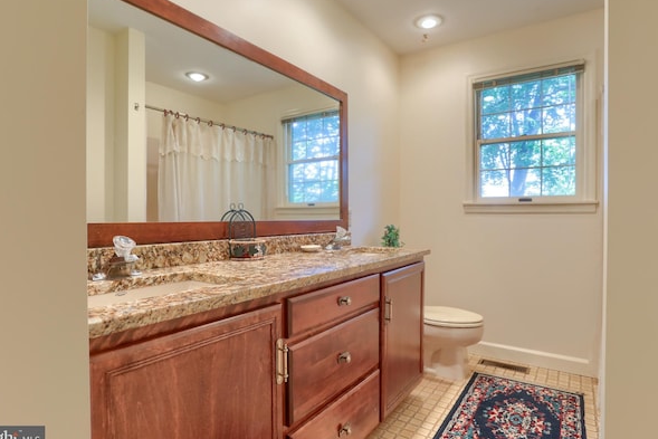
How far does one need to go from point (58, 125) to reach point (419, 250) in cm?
194

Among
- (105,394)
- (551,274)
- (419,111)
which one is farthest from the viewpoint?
(419,111)

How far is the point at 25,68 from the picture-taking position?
17.3 inches

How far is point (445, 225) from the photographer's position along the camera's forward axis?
3042 mm

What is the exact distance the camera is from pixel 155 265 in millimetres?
1358

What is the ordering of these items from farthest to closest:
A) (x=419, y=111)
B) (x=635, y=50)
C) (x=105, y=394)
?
(x=419, y=111) → (x=635, y=50) → (x=105, y=394)

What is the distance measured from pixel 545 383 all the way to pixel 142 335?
262 cm

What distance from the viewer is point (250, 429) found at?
3.32 feet

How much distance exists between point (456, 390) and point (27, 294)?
247cm

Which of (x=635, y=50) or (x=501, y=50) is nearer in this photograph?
(x=635, y=50)

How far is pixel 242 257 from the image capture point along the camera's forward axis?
1.63 m

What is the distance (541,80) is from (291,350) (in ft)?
8.98

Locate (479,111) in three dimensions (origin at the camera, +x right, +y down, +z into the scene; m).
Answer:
(1.24, -0.89, 2.93)

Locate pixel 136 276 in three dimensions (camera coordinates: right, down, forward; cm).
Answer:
(-65, 19, 120)

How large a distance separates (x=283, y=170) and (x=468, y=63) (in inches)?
76.4

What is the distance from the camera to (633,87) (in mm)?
1018

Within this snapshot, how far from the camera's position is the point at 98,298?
3.45ft

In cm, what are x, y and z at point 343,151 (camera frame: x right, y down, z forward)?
(10, -47, 243)

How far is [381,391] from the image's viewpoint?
1.71m

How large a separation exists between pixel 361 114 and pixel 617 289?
200cm

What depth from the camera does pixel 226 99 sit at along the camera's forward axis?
1.70 m

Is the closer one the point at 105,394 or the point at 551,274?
the point at 105,394

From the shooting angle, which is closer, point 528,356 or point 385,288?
point 385,288
